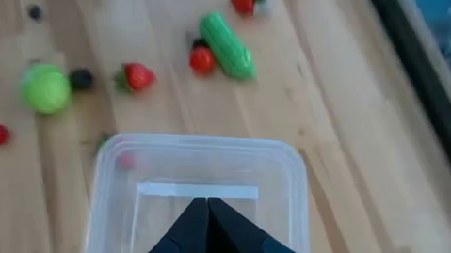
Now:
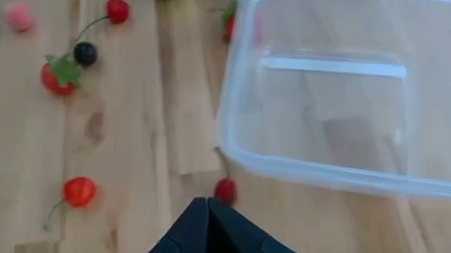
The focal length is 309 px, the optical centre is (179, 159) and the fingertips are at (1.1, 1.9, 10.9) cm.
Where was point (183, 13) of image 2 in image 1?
[63, 129]
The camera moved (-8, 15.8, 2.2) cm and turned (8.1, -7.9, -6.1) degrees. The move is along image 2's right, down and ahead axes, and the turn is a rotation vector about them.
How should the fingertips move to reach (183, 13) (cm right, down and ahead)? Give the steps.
Same point in image 1: (63, 129)
Lens distortion: small
Corrected for the turn = (63, 129) rotated by (-8.1, 7.9, 6.1) degrees = (111, 164)
Shift in y = 164 - 13 = 151 px
Pixels from centre = 164 - 159 = 5 px
Depth = (focal length * move down - pixels from centre * move ahead) / shift = (309 * 15.8 - 5 * 2.2) / 151 = (4882.2 - 11) / 151 = 4871.2 / 151 = 32.3 cm
Right of the camera = (x - centre x) * depth / focal length = (183 - 179) * 32.3 / 309 = 0.4 cm
Down from the camera = (y - centre y) * depth / focal length = (13 - 159) * 32.3 / 309 = -15.3 cm
Offset = (right, down, depth) - fingertips = (0.4, -15.3, 32.3) - (1.1, 1.9, 10.9) = (-0.7, -17.2, 21.4) cm
Is that point where the fingertips would close? no
